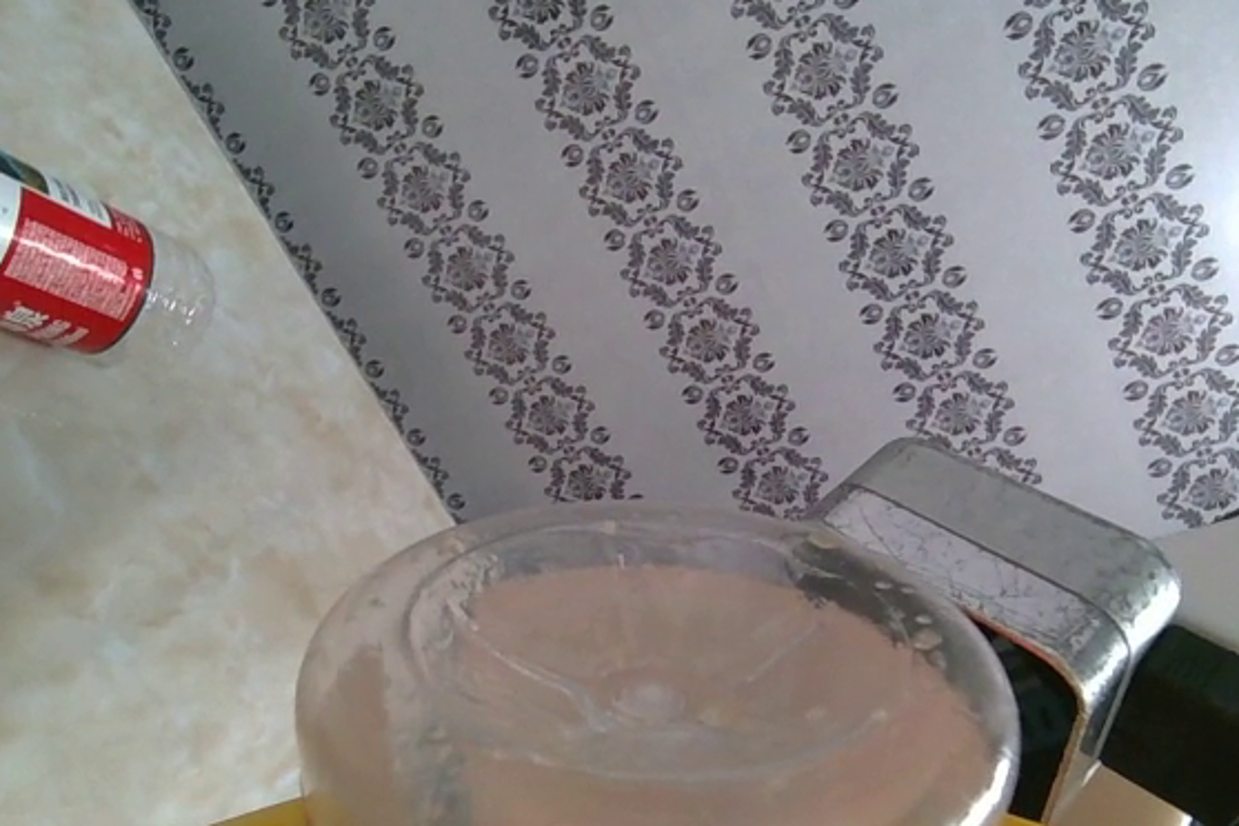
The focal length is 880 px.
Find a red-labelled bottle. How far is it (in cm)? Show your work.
Location: (43, 258)
Opposite edges: (20, 337), (88, 192)
Size in pixels = sqrt((88 - 20)^2 + (337 - 192)^2) = 160 px
Real size: about 6.4 cm
Depth = focal length * real size / size in pixels = 880 * 6.4 / 160 = 35.2 cm
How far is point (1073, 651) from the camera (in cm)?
9.5
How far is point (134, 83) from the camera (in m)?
0.485
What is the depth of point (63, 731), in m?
0.324
